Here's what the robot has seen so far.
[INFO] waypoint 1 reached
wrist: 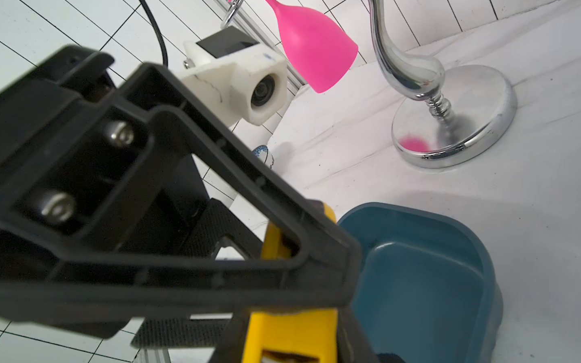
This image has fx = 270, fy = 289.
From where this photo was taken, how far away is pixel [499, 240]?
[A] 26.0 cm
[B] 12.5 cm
[A] 26.0 cm

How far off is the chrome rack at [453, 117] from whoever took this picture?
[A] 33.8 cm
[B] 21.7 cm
[A] 33.8 cm

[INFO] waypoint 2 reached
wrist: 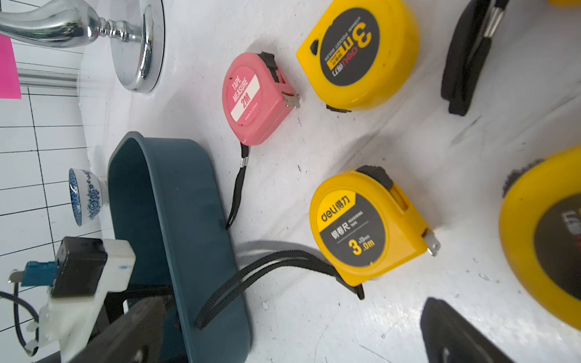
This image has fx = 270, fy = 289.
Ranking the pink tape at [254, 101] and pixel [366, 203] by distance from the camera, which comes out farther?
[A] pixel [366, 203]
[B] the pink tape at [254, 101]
[B] the pink tape at [254, 101]

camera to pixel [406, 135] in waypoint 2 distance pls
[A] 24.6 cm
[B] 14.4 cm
[B] 14.4 cm

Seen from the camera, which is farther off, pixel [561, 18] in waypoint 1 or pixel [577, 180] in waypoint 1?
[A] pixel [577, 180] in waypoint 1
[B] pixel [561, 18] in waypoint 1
[B] pixel [561, 18] in waypoint 1

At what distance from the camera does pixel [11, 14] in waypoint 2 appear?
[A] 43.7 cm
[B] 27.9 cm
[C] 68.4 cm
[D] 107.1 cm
[B] 27.9 cm

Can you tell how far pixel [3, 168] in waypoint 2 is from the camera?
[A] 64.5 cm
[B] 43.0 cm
[A] 64.5 cm

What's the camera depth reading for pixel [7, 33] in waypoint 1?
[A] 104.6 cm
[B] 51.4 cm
[B] 51.4 cm

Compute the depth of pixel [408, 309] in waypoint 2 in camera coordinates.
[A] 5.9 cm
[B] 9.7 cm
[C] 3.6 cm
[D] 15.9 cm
[D] 15.9 cm

